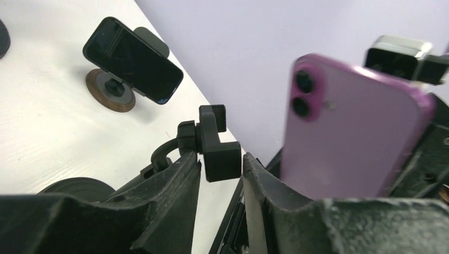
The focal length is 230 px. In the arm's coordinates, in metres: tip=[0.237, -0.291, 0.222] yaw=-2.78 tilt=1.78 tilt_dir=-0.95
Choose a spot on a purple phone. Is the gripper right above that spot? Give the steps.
Purple phone: at (359, 116)
Spot straight below the gripper: (220, 155)
Offset right in the image ~ 0.020 m
Offset up in the image ~ -0.014 m, after correcting for the viewing angle (in raw pixels, the point is above the landing spot)
Image right, in the arm's axes = (cos(yaw), sin(yaw)) = (cos(-2.78), sin(-2.78)) = (-0.935, -0.354)
Image up, in the arm's axes = (-sin(yaw), cos(yaw)) = (0.354, -0.935)
Move = offset right * image right + offset up * image up = 0.020 * (-0.935, -0.354) + (-0.014) * (0.354, -0.935) = (-0.024, 0.006) m
Goal = tip + move = (0.237, -0.291) + (-0.024, 0.006) = (0.213, -0.285) m
Distance to move = sqrt((-0.024)**2 + 0.006**2) = 0.025 m
Lined up (within 0.02 m)? 0.025 >= 0.02, so no
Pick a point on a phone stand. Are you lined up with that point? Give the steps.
Phone stand: at (113, 93)
Spot straight below the gripper: (220, 155)
Offset right in the image ~ -0.081 m
Offset up in the image ~ 0.256 m
Image right, in the arm's axes = (cos(yaw), sin(yaw)) = (cos(-2.78), sin(-2.78)) = (-0.935, -0.354)
Image up, in the arm's axes = (-sin(yaw), cos(yaw)) = (0.354, -0.935)
Move = offset right * image right + offset up * image up = -0.081 * (-0.935, -0.354) + 0.256 * (0.354, -0.935) = (0.166, -0.211) m
Goal = tip + move = (0.237, -0.291) + (0.166, -0.211) = (0.403, -0.502) m
Distance to move = sqrt(0.166**2 + (-0.211)**2) = 0.268 m
Lined up (within 0.02 m)? 0.268 >= 0.02, so no
